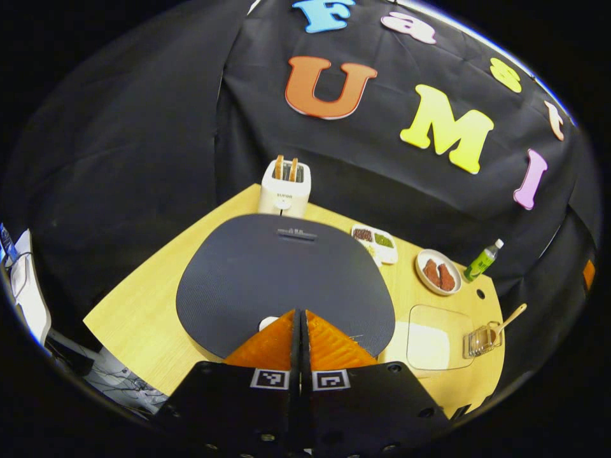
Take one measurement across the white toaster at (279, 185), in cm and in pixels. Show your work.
Physical size ≈ 10.8 cm
Opposite edges: (261, 183), (310, 190)
Size in pixels = √((310 − 261)² + (190 − 183)²) = 49 px
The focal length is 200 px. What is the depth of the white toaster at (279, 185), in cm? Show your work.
Depth = focal length × physical size ÷ size in pixels = 200 × 10.8 ÷ 49 = 44.1 cm
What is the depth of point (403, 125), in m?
0.54
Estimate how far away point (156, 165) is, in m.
0.53
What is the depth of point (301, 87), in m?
0.54
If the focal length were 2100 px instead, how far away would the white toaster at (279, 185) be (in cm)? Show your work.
Depth = focal length × physical size ÷ size in pixels = 2100 × 10.8 ÷ 49 = 462.9 cm
